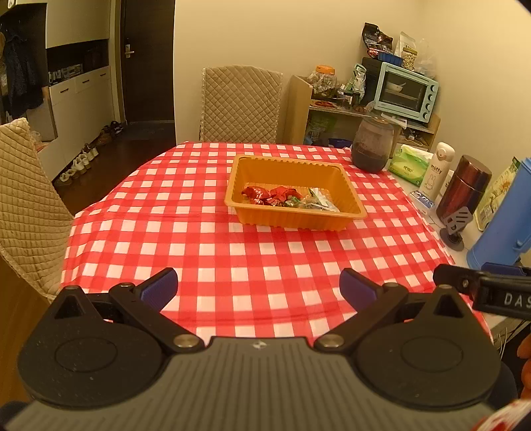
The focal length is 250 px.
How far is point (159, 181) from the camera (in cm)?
59.9
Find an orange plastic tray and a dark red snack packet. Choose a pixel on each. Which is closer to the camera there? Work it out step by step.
Orange plastic tray: at (268, 172), depth ~ 61.5 cm
Dark red snack packet: at (253, 192), depth ~ 54.8 cm
Comparison: 54.8 < 61.5
Closer to the camera: dark red snack packet
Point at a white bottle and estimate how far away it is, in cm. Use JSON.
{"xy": [432, 183], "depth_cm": 61.2}
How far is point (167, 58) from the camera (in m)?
2.472
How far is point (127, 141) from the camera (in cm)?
254.2
